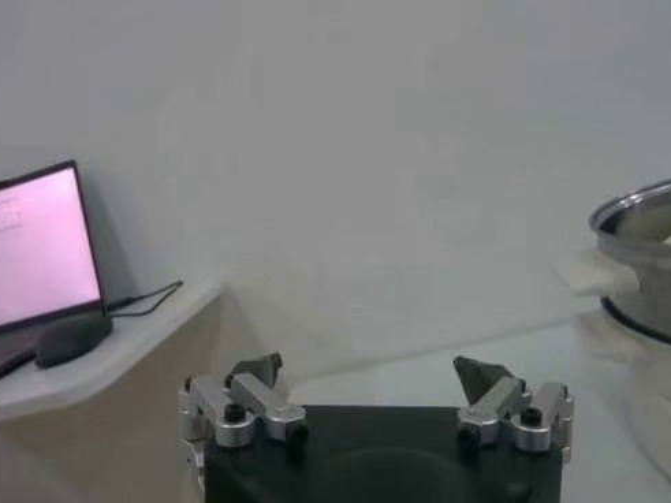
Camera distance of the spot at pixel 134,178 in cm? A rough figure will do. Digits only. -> 73
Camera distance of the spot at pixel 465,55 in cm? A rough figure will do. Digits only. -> 62
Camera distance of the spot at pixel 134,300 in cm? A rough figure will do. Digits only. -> 75
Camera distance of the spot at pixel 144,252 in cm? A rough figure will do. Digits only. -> 75
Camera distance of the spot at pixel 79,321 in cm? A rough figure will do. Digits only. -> 55
